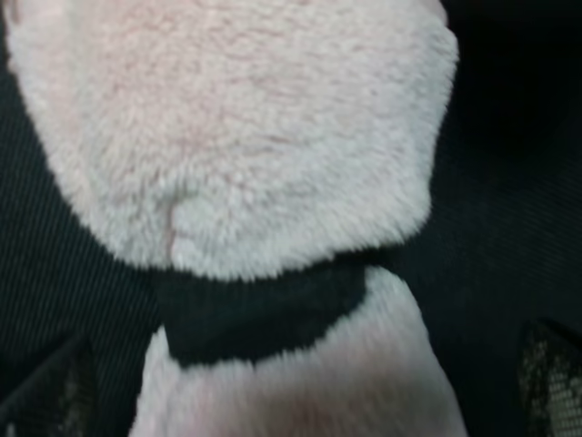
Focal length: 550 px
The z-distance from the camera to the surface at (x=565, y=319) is 19.0 centimetres.
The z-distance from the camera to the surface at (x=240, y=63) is 10.1 centimetres.
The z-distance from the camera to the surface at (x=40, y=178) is 16.5 centimetres.
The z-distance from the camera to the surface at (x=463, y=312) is 18.7 centimetres.
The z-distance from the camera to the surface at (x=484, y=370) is 19.2 centimetres.
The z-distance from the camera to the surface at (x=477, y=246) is 18.3 centimetres.
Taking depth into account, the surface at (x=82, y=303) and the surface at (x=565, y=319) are 15.9 centimetres apart.
